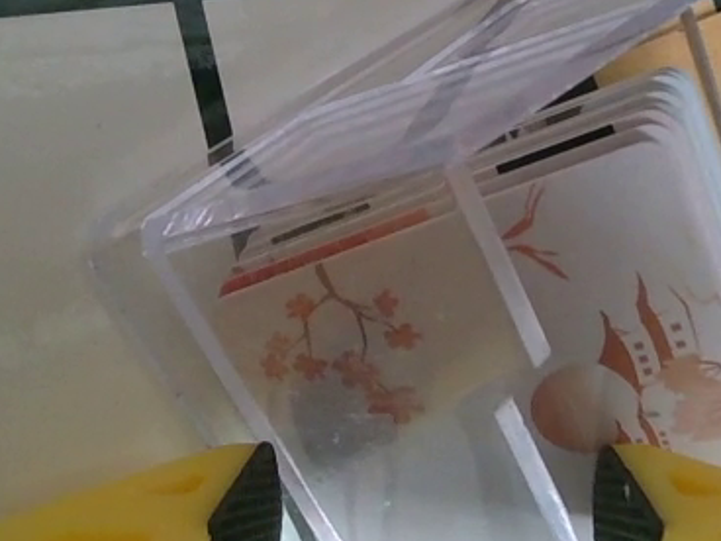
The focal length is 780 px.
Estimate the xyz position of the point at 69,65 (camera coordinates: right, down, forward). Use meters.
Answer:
(-0.034, -0.024, 0.091)

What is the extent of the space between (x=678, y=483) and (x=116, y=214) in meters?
0.070

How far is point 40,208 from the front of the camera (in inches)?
3.55

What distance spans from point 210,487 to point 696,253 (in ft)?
0.178

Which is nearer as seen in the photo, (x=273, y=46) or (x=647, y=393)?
(x=647, y=393)

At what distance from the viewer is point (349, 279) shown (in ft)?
0.261

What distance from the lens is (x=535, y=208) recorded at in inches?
2.98

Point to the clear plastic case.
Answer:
(582, 20)

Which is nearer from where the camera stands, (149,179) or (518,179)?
(518,179)

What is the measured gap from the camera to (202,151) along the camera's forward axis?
0.101m

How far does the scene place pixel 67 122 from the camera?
0.091 meters

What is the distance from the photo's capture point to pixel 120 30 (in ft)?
0.309

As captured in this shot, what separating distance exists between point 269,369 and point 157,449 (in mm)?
22

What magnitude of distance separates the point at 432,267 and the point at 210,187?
37mm

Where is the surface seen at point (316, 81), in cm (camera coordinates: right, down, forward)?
(-0.6, -2.7, 11.1)

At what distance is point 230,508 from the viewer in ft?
0.261

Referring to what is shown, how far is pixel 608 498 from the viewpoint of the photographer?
0.086m
